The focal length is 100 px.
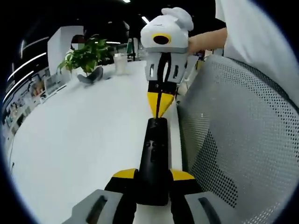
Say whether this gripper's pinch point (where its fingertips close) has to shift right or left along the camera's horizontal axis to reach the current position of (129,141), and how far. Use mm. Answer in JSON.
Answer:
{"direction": "left", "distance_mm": 43}

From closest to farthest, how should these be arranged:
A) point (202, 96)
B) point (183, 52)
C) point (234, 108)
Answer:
1. point (234, 108)
2. point (183, 52)
3. point (202, 96)

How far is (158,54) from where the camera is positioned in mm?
158

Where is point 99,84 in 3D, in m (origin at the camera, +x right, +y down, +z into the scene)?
(-0.299, -0.200, 0.450)

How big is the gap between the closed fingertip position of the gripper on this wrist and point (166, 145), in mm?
29

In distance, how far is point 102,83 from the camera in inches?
17.92

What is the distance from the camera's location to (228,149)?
0.375 ft

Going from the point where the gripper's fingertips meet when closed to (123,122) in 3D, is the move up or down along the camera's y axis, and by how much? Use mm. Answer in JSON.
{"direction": "up", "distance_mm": 47}

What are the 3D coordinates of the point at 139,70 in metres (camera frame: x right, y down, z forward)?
(-0.111, -0.380, 0.664)

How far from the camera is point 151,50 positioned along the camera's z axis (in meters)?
0.15

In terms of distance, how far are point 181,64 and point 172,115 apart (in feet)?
0.38

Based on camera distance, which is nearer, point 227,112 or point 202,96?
point 227,112

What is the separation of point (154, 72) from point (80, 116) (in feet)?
0.79

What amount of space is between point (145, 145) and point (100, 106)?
0.21m

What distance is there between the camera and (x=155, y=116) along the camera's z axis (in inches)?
7.49

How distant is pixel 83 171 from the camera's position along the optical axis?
0.12 m

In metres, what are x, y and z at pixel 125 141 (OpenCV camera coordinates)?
(-0.053, 0.038, 0.171)

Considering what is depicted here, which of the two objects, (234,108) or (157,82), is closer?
(234,108)

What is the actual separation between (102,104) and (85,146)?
0.16m

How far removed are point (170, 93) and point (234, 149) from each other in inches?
5.73

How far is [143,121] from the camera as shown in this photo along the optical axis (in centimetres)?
21.3

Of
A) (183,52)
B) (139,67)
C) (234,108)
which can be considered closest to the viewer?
(234,108)

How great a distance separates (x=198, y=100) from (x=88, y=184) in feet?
0.84

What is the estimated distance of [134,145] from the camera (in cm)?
16.4

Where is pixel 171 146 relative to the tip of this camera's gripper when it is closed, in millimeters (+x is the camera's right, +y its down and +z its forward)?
(30, -9, 32)

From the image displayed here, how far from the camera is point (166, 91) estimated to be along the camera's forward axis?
17.3cm

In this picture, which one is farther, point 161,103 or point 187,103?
point 187,103
